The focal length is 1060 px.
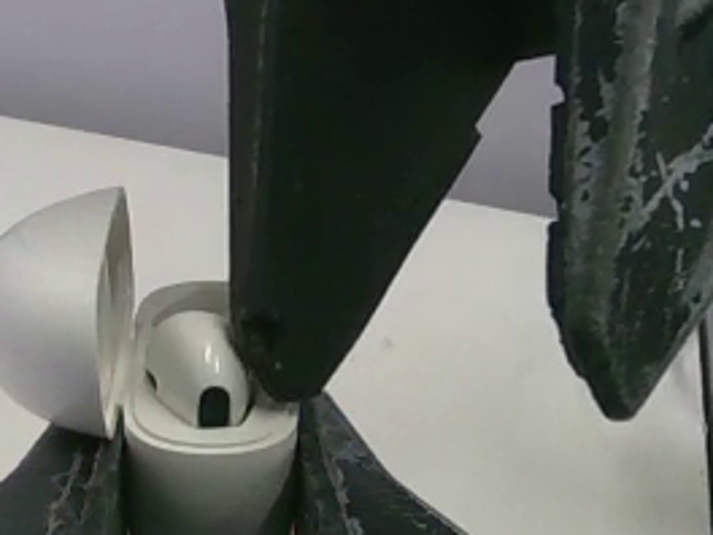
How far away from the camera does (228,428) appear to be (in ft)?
0.383

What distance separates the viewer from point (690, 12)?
0.343 ft

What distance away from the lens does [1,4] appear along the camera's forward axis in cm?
82.2

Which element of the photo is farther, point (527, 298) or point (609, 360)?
point (527, 298)

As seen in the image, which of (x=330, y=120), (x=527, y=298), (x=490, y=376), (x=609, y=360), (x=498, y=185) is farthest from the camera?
(x=498, y=185)

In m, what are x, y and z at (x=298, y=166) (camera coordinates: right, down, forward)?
(-0.007, -0.012, 0.122)

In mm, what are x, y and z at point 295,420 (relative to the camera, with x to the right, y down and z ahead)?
(-7, 17, 121)

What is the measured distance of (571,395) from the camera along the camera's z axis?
57.4cm

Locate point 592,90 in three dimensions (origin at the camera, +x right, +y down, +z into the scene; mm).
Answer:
(21, -16, 97)

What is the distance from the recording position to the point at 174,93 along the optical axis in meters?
0.823

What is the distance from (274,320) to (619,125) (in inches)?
1.68

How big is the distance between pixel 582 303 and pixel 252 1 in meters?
0.055

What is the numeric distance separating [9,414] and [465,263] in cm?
31.2

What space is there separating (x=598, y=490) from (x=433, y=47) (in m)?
0.401

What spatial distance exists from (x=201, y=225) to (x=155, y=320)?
576 mm

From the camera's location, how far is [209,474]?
11.4 cm

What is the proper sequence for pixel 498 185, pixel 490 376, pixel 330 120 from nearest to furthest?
pixel 330 120 → pixel 490 376 → pixel 498 185

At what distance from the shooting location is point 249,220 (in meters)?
0.119

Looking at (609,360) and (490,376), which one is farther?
(490,376)

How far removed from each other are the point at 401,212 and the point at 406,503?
4.7 centimetres

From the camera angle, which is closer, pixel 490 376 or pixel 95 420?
pixel 95 420

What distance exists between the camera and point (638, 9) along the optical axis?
0.317 feet

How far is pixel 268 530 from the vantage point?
0.122 meters
